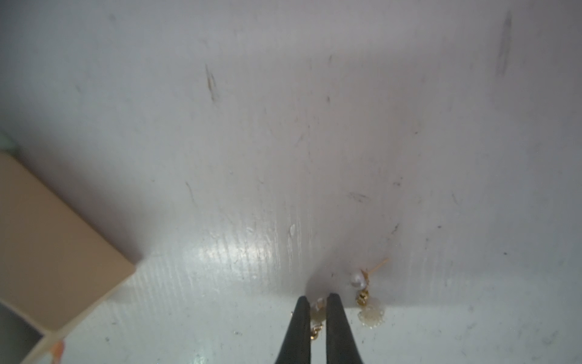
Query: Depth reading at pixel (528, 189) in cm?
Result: around 7.9 cm
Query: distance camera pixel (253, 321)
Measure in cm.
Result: around 10.2 cm
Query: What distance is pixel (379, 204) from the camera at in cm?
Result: around 8.3 cm
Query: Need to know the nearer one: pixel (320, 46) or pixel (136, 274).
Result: pixel (320, 46)
